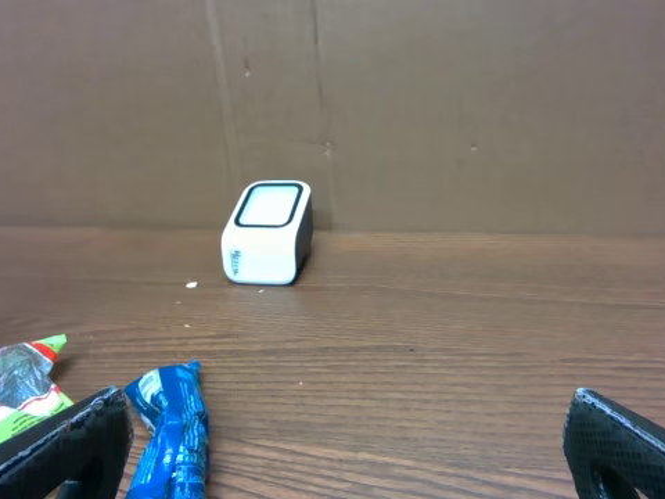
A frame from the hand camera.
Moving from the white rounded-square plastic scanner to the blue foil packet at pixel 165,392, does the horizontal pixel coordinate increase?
no
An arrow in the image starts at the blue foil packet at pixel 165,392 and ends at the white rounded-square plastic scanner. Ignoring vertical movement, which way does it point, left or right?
right
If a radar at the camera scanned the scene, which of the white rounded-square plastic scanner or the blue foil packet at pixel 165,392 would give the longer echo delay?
the white rounded-square plastic scanner
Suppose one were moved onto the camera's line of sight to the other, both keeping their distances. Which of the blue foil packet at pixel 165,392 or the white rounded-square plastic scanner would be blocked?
the white rounded-square plastic scanner
